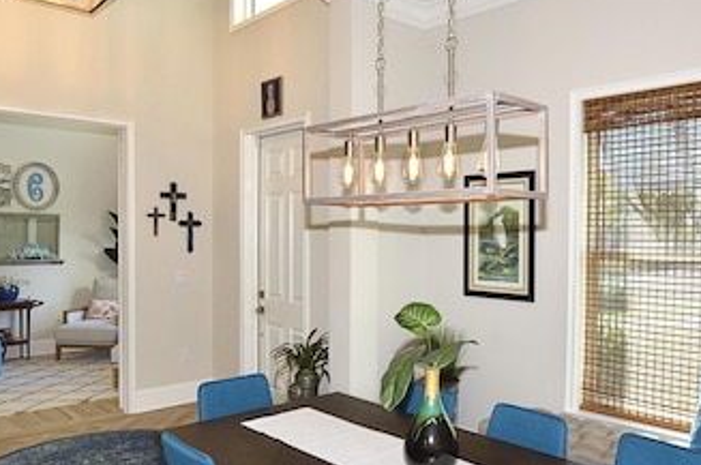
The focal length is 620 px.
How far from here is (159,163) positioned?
550 cm

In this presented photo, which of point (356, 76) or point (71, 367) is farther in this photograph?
point (71, 367)

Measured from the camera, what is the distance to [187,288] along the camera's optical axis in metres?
5.63

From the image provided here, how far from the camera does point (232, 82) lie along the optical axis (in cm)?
545

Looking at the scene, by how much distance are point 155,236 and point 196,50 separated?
64.8 inches

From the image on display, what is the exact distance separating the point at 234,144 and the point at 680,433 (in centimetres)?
400

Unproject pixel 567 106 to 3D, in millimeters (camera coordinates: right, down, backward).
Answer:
(1229, -713, -3393)

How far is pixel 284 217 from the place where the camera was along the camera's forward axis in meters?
4.95

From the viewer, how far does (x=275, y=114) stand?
4814 mm

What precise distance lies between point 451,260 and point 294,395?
1414 millimetres

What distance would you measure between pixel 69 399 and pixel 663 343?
16.6 feet

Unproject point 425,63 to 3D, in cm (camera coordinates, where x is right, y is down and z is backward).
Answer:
(54, -118, -436)

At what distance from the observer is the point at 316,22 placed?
4.41 m

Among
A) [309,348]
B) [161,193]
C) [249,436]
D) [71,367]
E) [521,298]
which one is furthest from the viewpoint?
[71,367]

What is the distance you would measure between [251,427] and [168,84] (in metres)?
3.76

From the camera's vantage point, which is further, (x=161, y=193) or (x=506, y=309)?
(x=161, y=193)

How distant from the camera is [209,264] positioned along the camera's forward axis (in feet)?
18.8

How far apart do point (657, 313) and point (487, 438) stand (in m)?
1.32

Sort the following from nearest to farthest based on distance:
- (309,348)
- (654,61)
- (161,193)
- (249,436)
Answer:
(249,436) < (654,61) < (309,348) < (161,193)

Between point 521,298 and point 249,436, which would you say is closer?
point 249,436

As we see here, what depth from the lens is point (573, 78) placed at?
11.1ft

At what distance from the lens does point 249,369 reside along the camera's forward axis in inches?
207

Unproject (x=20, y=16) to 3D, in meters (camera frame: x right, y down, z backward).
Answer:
(-2.33, -1.55, -4.89)
